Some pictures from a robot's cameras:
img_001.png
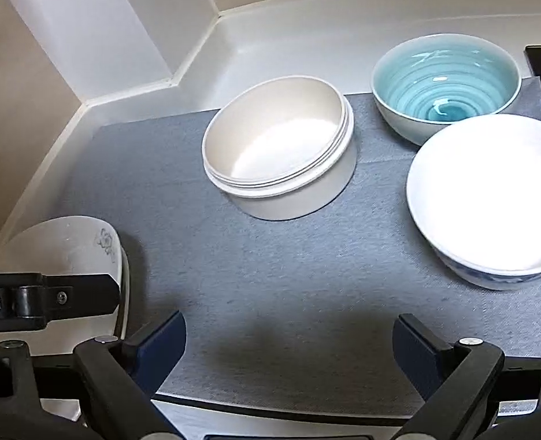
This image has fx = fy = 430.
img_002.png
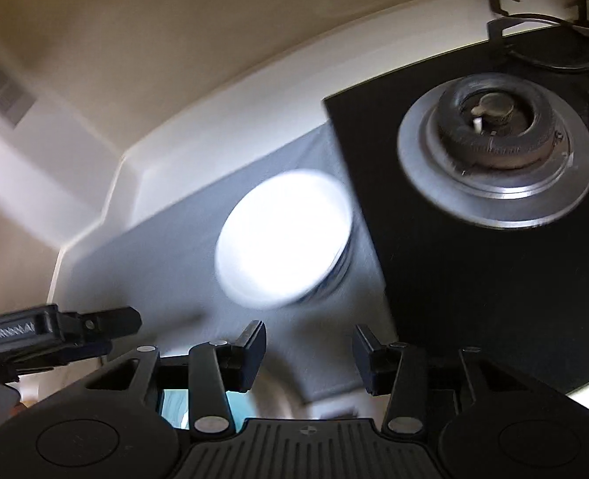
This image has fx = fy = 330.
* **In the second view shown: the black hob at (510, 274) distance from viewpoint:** 8.1 inches
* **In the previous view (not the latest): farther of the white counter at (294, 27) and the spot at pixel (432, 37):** the white counter at (294, 27)
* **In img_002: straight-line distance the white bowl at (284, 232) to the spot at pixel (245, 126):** 9.9 inches
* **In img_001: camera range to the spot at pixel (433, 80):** 13.5 inches
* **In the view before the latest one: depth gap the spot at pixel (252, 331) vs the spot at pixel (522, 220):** 1.8 inches
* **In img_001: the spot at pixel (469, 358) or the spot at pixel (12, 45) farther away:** the spot at pixel (12, 45)
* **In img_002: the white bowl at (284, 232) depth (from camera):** 11.5 inches
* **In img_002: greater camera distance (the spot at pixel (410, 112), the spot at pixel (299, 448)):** the spot at pixel (410, 112)
